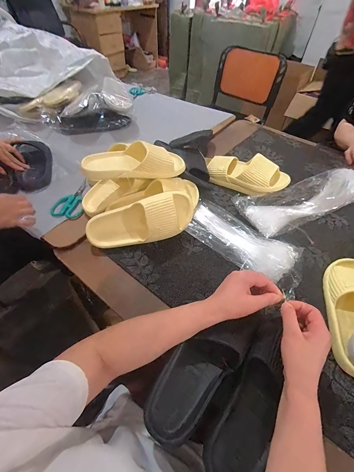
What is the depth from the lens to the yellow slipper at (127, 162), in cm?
55.3
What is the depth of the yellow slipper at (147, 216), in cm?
53.2
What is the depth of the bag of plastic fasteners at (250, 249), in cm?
56.4
